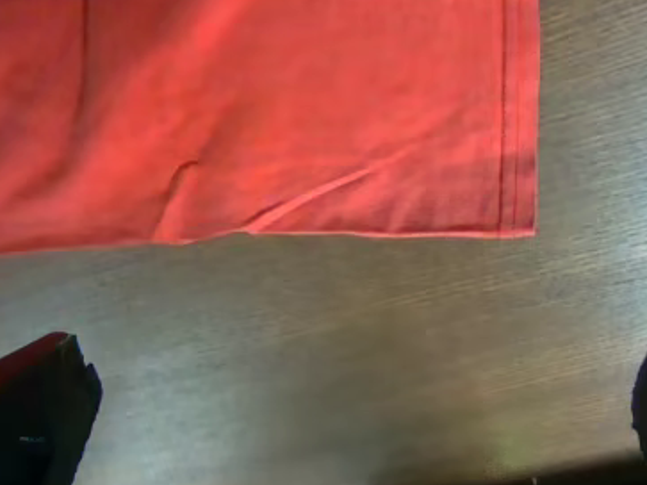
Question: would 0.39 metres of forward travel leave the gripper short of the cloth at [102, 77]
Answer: No

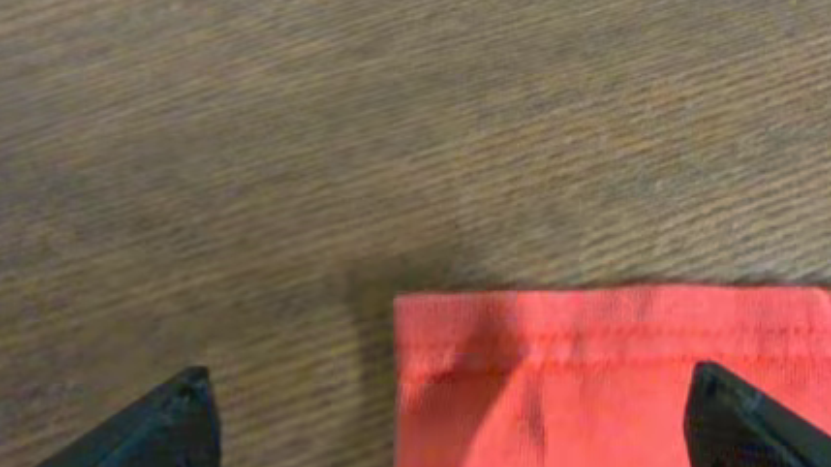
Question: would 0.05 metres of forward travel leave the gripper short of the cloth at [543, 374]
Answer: No

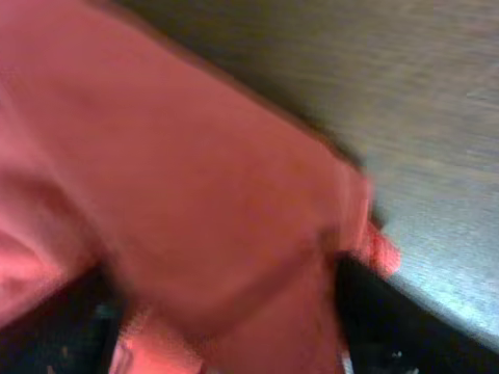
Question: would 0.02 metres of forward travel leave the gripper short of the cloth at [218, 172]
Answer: Yes

